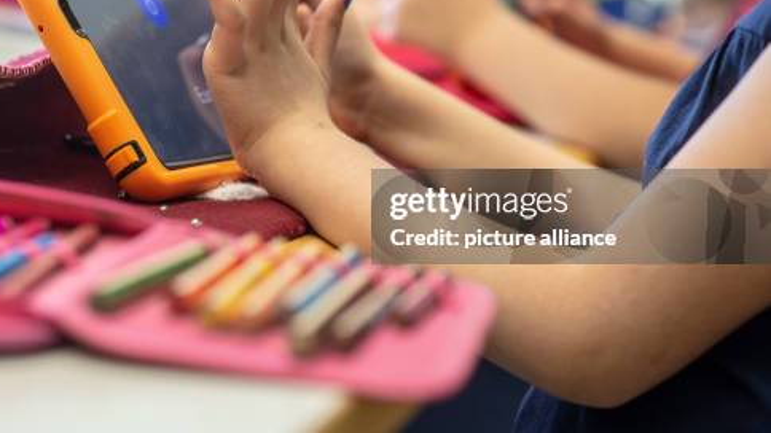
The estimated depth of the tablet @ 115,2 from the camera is 1.364 m.
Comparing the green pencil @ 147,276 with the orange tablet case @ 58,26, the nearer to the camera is the green pencil.
